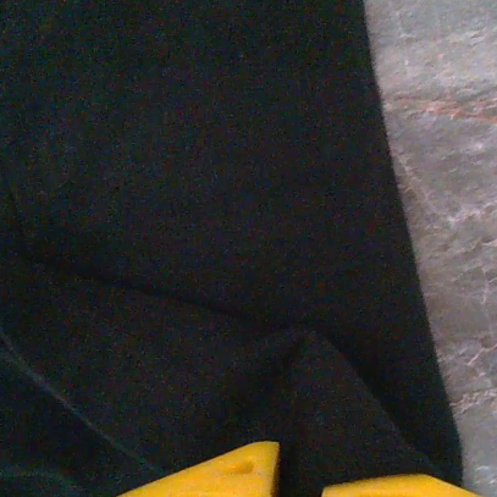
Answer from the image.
Does the direction the gripper faces take it within 2 cm of the black cloth at pixel (160, 274)? Return a boolean.
Answer:
False
how far forward must the claw go to be level with the black cloth at pixel (160, 274)
Answer:
5.4 cm
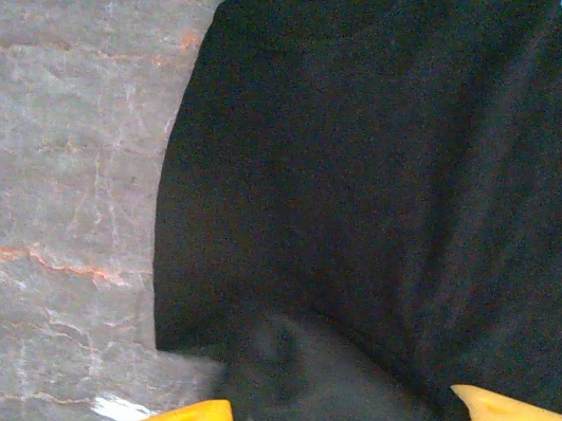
how far forward must the claw go to be level with the black cloth at pixel (417, 196)
Answer:
19.6 cm
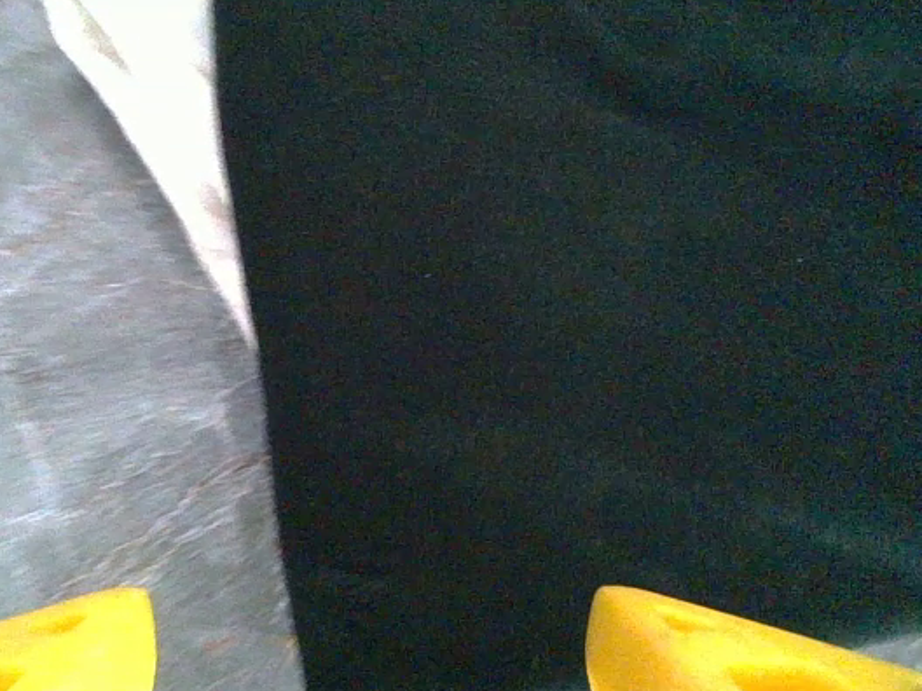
how far forward must the claw go to be level with the black cloth at pixel (578, 210)
Answer:
11.9 cm
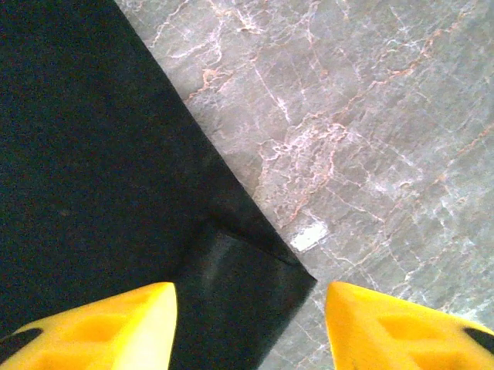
how far forward must the claw go to be level with the black cloth at pixel (120, 200)
Answer:
5.3 cm
